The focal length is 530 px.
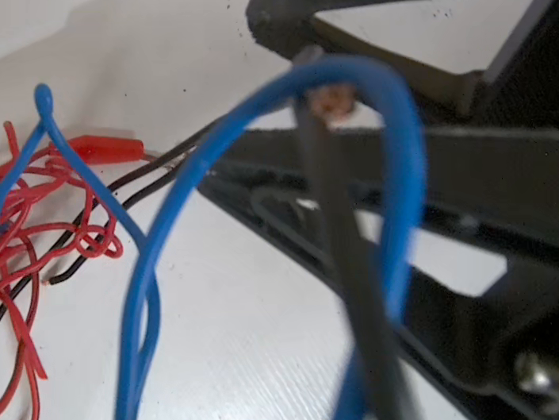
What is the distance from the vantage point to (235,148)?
0.325 feet

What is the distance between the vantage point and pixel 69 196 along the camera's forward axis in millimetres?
218

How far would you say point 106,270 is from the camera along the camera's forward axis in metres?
0.223

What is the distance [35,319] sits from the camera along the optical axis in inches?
8.00

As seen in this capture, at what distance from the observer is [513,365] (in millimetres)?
111

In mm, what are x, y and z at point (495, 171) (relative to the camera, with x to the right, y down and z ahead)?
(29, -6, 88)

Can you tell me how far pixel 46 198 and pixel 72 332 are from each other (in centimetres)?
5.4

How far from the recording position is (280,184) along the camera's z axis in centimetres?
10.1

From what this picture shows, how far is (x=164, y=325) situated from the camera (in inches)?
9.21

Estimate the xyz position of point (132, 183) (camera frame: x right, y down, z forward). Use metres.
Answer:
(-0.068, -0.011, 0.235)

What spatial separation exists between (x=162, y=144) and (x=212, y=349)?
91mm

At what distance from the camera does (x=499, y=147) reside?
90 mm

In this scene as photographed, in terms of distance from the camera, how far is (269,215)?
10.8 centimetres

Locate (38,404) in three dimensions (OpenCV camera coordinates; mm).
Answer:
(-95, 73, 199)
